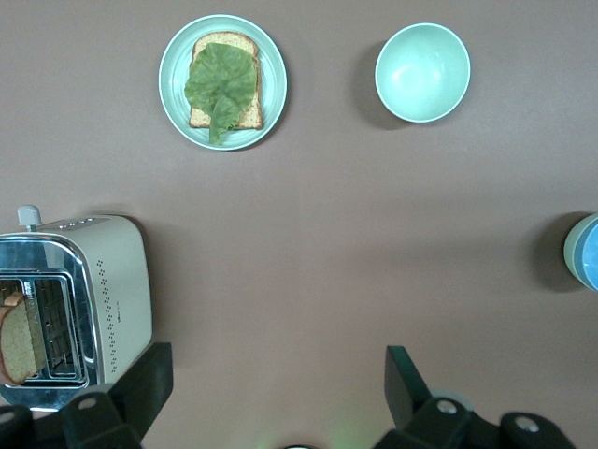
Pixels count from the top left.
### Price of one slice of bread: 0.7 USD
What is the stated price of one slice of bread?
The stated price of one slice of bread is 0.7 USD.

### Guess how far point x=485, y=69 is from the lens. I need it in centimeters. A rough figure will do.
56

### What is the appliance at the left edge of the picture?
It is a toaster with a white side and a shiny metallic top.

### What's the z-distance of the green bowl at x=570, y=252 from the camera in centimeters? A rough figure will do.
57

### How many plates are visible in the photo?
One plate

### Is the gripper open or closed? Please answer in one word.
Open

